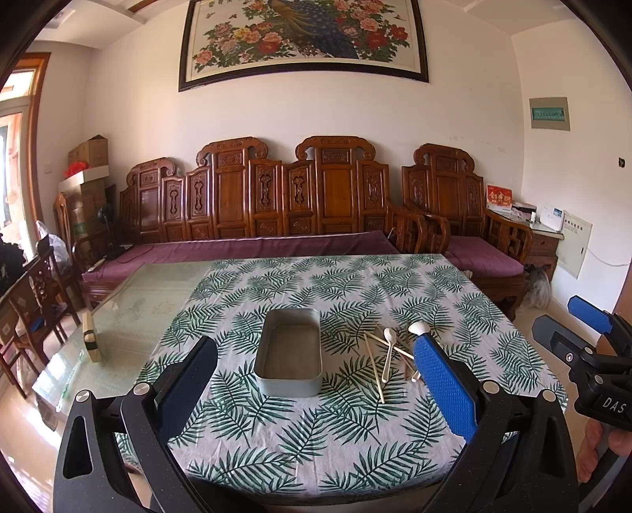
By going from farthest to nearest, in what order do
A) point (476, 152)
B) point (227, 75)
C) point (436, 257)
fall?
point (476, 152) > point (227, 75) > point (436, 257)

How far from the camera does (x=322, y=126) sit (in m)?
1.393

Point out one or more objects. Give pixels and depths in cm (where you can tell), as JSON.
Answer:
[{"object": "glass-topped table", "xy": [130, 311]}, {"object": "small wooden block", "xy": [90, 337]}, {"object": "leaf-print tablecloth", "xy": [316, 433], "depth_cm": 32.2}, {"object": "carved wooden bench", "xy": [276, 205], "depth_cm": 150.5}, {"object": "grey rectangular tin", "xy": [289, 352], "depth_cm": 49.5}]

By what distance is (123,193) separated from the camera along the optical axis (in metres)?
1.448

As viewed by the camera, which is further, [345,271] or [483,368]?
[345,271]

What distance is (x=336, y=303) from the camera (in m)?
0.657

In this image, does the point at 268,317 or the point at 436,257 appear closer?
the point at 268,317

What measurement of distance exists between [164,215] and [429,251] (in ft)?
5.791

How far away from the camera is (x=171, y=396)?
6.8 centimetres

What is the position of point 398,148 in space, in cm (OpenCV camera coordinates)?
(56.5, -81.8, 144.2)

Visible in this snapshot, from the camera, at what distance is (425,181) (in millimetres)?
1467

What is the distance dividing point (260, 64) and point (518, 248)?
81.43 inches

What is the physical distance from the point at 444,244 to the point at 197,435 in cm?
113.6

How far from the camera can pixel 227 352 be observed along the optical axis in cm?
48.7

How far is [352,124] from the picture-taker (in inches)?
54.63

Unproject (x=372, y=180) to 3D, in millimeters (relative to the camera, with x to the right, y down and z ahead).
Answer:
(368, -570, 1471)

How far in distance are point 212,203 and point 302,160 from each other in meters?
0.664

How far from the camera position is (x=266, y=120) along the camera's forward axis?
53.86 inches
